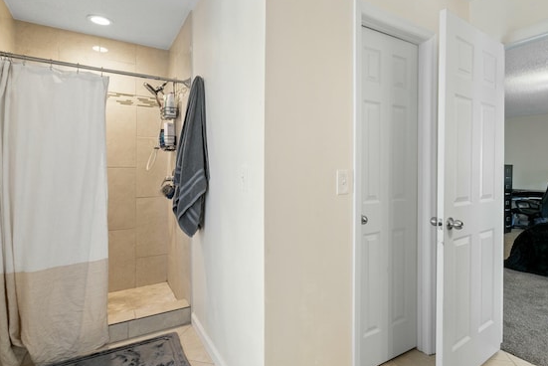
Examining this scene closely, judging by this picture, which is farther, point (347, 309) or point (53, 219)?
point (53, 219)

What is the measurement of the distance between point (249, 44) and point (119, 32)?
1857 mm

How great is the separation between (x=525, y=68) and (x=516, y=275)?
2471 millimetres

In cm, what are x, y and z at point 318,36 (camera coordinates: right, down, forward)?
(22, -70, 152)

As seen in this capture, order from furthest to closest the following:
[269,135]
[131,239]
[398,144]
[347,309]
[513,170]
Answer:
[513,170] → [131,239] → [398,144] → [347,309] → [269,135]

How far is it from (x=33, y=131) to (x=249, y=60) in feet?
4.90

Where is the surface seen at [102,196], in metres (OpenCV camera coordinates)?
(-1.15, 0.09, 2.25)

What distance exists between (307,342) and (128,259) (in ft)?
7.12

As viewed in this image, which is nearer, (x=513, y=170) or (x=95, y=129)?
(x=95, y=129)

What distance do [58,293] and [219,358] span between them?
44.0 inches

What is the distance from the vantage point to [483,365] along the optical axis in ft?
6.36

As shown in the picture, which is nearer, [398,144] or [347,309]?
[347,309]

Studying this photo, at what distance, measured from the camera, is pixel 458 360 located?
1733mm

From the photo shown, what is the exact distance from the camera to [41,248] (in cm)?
208

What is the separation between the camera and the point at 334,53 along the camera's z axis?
1.57 metres

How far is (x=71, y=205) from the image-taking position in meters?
2.17

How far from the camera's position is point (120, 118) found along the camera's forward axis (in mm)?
3029

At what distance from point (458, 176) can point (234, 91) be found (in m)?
1.30

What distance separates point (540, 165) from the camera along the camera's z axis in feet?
21.8

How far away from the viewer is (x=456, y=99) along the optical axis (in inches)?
66.9

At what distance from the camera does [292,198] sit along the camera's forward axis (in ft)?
4.82

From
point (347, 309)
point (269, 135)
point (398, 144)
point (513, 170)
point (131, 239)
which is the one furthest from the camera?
point (513, 170)

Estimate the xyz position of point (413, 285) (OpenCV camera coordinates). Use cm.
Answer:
(93, 69, 209)
